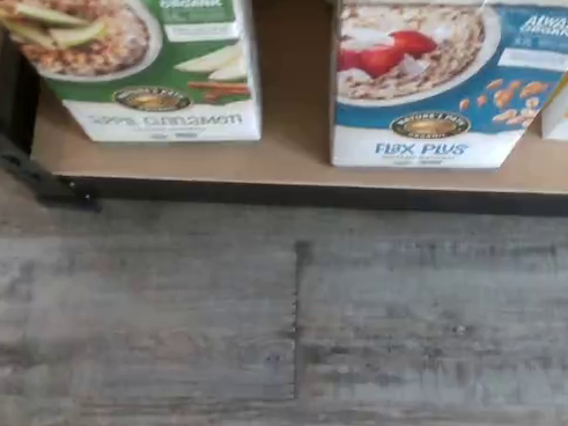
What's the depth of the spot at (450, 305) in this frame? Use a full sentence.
From the viewpoint of this photo, the spot at (450, 305) is 573 millimetres away.
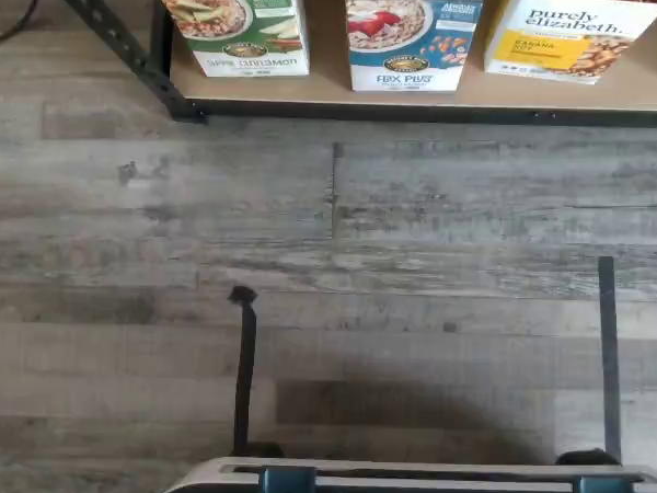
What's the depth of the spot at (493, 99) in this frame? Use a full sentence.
From the viewpoint of this photo, the spot at (493, 99) is 797 millimetres away.
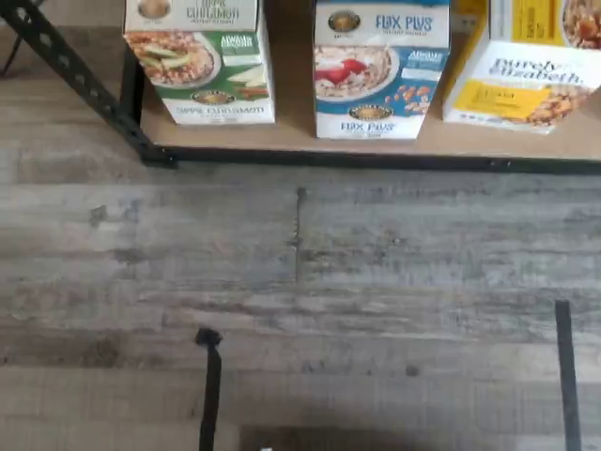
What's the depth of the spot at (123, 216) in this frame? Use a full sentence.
From the viewpoint of this photo, the spot at (123, 216) is 792 millimetres away.
